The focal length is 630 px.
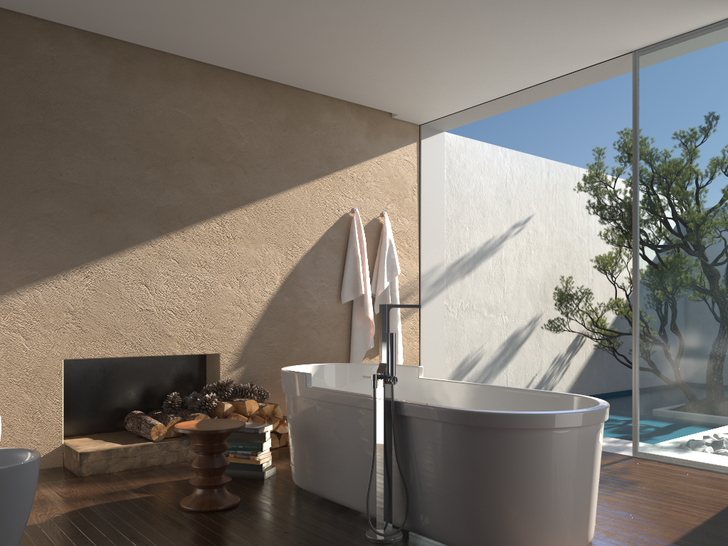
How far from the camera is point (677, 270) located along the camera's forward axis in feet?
14.5

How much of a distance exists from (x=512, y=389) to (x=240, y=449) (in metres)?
1.75

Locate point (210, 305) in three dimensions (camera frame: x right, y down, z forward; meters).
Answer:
(-1.22, 0.26, 5.00)

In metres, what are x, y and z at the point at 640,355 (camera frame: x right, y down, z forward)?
(2.03, 0.61, 4.60)

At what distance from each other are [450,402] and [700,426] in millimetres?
1852

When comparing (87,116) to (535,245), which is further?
(535,245)

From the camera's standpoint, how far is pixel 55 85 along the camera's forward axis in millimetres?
4403

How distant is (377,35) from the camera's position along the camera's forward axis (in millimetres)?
4535

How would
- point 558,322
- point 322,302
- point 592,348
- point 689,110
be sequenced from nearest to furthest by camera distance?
1. point 689,110
2. point 322,302
3. point 558,322
4. point 592,348

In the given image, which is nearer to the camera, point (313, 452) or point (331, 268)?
point (313, 452)

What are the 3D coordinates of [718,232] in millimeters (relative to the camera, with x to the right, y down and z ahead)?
(2370, -269, 4238)

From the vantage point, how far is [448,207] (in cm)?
677

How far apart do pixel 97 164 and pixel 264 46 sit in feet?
4.83

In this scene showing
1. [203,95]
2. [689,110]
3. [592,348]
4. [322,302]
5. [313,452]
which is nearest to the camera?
[313,452]

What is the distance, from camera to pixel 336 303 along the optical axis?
5781mm

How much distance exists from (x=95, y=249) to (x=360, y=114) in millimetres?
2798

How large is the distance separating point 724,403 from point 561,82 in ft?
9.38

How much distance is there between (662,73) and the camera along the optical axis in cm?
461

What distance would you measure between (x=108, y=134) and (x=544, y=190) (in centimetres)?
519

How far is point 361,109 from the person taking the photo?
6088 mm

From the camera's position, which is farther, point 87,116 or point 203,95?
point 203,95

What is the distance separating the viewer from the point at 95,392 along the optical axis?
15.2ft

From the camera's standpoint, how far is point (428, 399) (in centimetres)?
391
